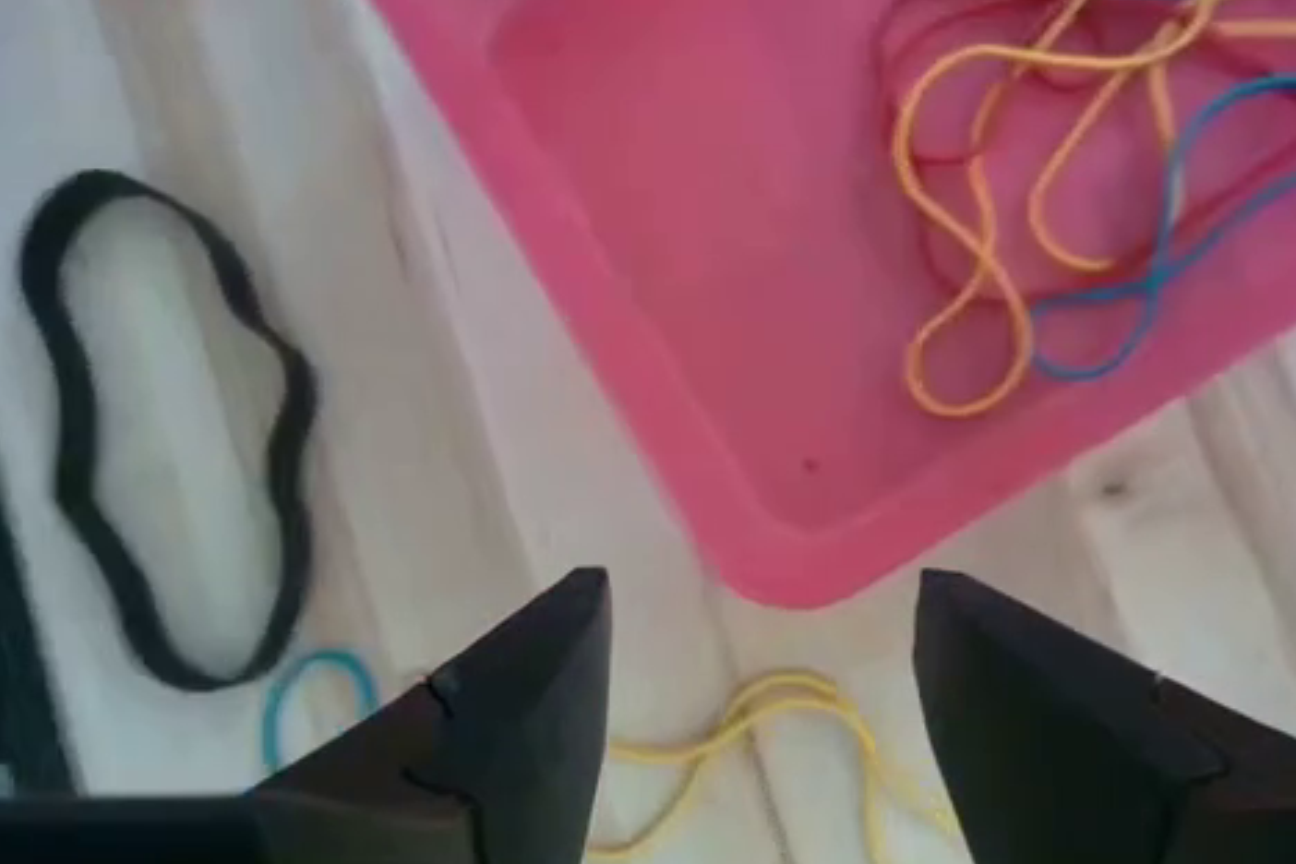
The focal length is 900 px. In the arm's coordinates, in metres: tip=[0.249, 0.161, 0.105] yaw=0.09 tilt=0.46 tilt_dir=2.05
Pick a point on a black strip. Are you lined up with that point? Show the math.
Black strip: at (92, 189)
Spot straight below the gripper: (809, 582)
Error right in the picture ≈ -0.201 m
Error up in the picture ≈ 0.103 m
Picture right, in the arm's axes = (cos(yaw), sin(yaw)) = (cos(0.09), sin(0.09)) = (0.996, 0.090)
Picture up, in the arm's axes = (-sin(yaw), cos(yaw)) = (-0.090, 0.996)
Move = error right × picture right + error up × picture up = -0.201 × (0.996, 0.090) + 0.103 × (-0.090, 0.996) = (-0.209, 0.084) m
Target = tip + move = (0.249, 0.161) + (-0.209, 0.084) = (0.040, 0.245) m
Distance to move = √((-0.209)² + 0.084²) = 0.225 m
Lined up (within 0.02 m)? 0.225 ≥ 0.02, so no
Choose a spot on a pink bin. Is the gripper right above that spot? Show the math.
Pink bin: at (657, 95)
Spot straight below the gripper: (809, 582)
Error right in the picture ≈ -0.042 m
Error up in the picture ≈ 0.122 m
Picture right, in the arm's axes = (cos(yaw), sin(yaw)) = (cos(0.09), sin(0.09)) = (0.996, 0.090)
Picture up, in the arm's axes = (-sin(yaw), cos(yaw)) = (-0.090, 0.996)
Move = error right × picture right + error up × picture up = -0.042 × (0.996, 0.090) + 0.122 × (-0.090, 0.996) = (-0.053, 0.118) m
Target = tip + move = (0.249, 0.161) + (-0.053, 0.118) = (0.196, 0.279) m
Distance to move = √((-0.053)² + 0.118²) = 0.129 m
Lined up (within 0.02 m)? 0.129 ≥ 0.02, so no
